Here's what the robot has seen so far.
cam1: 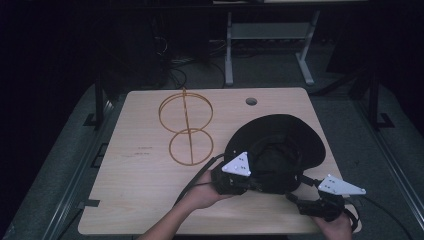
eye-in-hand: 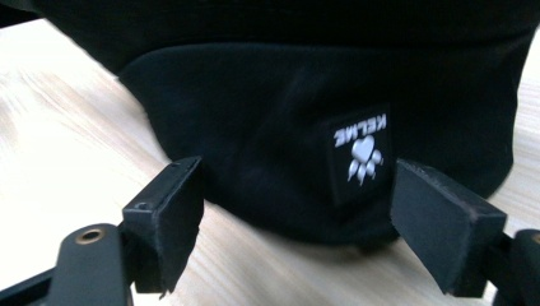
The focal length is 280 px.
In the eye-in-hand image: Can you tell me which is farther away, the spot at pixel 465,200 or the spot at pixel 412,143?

spot at pixel 412,143

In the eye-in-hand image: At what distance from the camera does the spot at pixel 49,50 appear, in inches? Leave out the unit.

14.8

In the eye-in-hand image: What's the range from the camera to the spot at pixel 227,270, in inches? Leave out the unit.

5.5

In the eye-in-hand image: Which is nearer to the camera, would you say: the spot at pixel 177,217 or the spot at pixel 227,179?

spot at pixel 177,217

